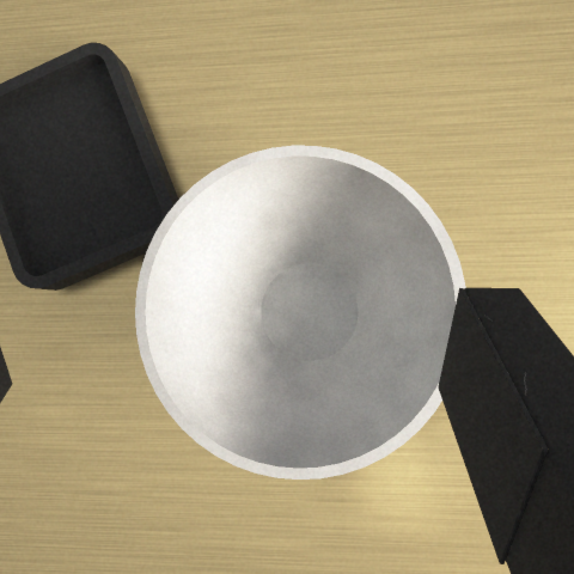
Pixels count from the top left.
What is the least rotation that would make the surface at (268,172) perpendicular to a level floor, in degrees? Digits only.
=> 17
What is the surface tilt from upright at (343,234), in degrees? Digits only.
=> 35
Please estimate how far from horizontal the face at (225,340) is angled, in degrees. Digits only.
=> 56
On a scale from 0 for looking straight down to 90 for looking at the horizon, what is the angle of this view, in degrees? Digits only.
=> 8
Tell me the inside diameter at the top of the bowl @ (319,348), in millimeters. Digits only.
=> 91
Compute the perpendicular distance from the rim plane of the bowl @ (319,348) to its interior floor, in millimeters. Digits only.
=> 48
